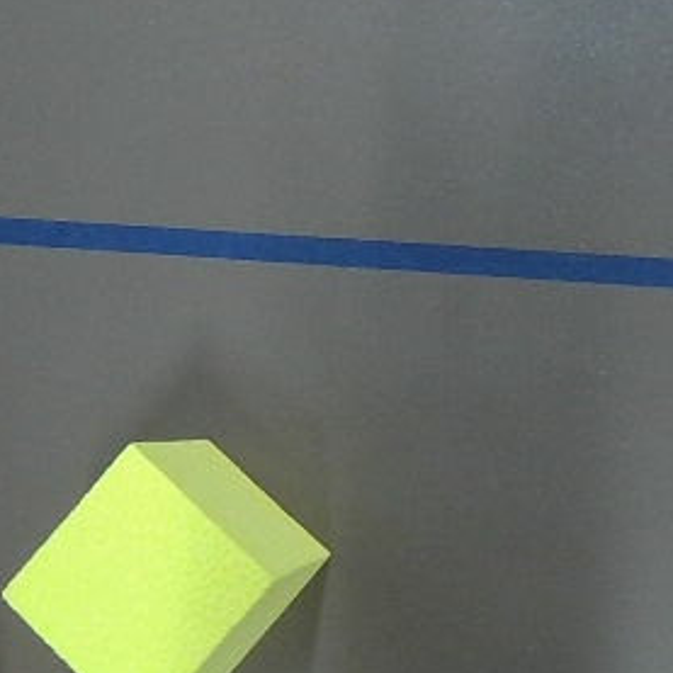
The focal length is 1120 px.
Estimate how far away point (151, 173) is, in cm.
40.9
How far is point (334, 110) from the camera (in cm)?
40.3
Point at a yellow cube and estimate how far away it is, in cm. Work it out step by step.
Pixel: (173, 564)
Edges: (75, 670), (252, 482)
Span in pixels = sqrt((252 - 75)**2 + (670 - 482)**2) = 258 px
Physical span ~ 7.9 cm
Distance = focal length * physical span / span in pixels = 1120 * 7.9 / 258 = 34.3 cm
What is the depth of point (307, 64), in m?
0.41
